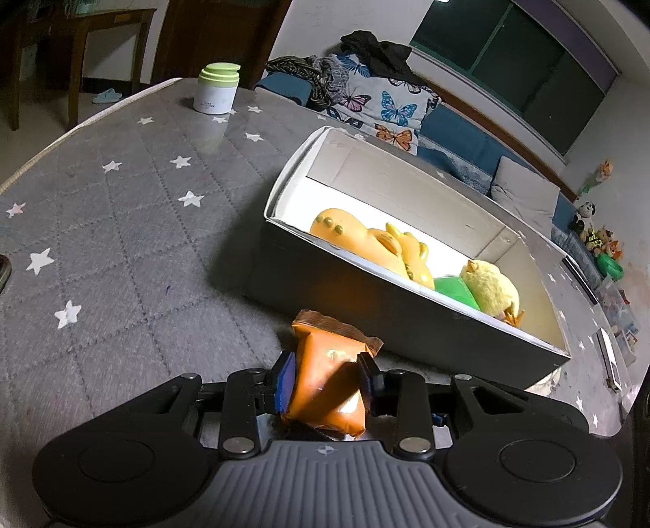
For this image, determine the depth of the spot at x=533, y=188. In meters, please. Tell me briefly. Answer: The range from the camera to the spot at x=533, y=188 is 1.670 meters.
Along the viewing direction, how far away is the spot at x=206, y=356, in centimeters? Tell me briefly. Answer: The distance between the lens and the spot at x=206, y=356 is 16.8 centimeters.
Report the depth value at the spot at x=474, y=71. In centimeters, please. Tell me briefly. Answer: The z-distance from the camera to the spot at x=474, y=71 is 189.2 centimeters.
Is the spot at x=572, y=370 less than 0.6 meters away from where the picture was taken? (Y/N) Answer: Y
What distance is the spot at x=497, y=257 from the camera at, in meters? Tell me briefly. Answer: From the lens, the spot at x=497, y=257 is about 0.354 meters away.
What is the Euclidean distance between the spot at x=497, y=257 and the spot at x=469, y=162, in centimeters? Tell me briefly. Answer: Between the spot at x=497, y=257 and the spot at x=469, y=162, the distance is 174.8 centimeters.
